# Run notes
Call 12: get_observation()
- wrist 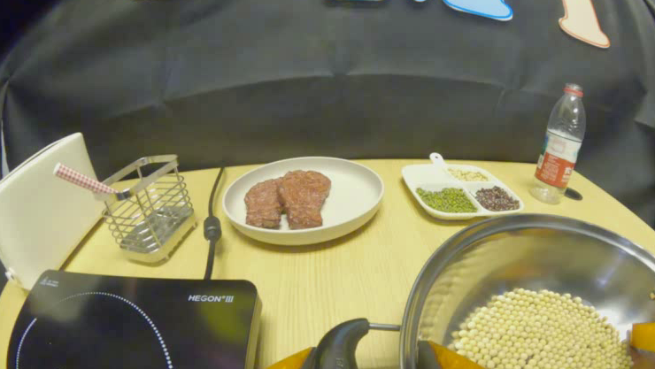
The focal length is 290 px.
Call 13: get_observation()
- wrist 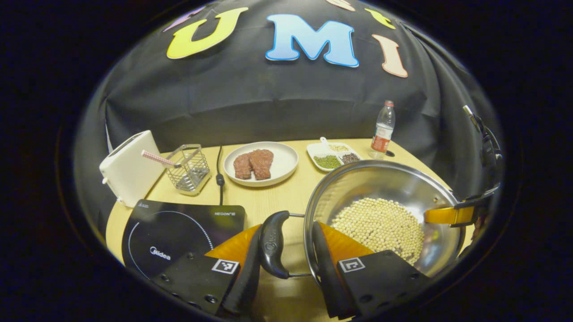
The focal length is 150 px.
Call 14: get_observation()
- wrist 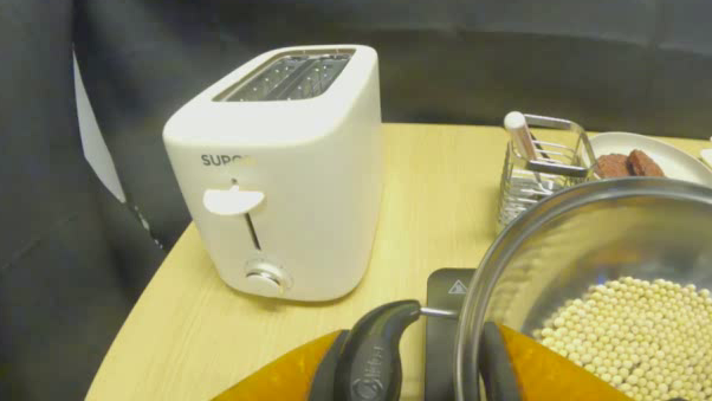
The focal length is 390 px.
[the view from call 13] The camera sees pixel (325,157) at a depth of 436 millimeters.
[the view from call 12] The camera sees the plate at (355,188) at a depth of 418 millimeters.
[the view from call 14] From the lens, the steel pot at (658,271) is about 201 millimeters away.
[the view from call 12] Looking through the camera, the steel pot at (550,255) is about 187 millimeters away.
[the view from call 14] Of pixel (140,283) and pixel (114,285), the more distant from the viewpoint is pixel (140,283).
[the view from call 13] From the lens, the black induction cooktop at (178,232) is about 157 millimeters away.
